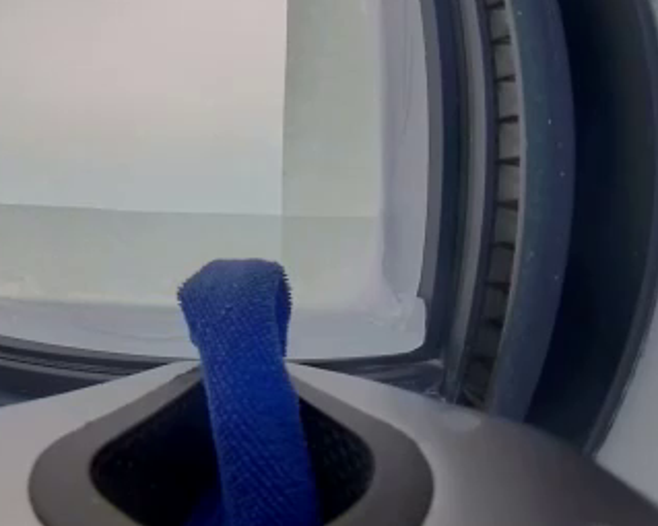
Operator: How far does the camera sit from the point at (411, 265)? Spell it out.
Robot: fifteen centimetres
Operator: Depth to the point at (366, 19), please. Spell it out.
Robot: fourteen centimetres
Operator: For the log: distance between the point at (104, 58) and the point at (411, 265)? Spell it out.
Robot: nineteen centimetres
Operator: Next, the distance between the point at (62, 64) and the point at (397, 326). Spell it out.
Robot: twenty-two centimetres
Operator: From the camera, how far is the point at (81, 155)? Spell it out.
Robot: twelve centimetres
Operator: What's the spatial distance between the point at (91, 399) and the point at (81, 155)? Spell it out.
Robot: thirteen centimetres
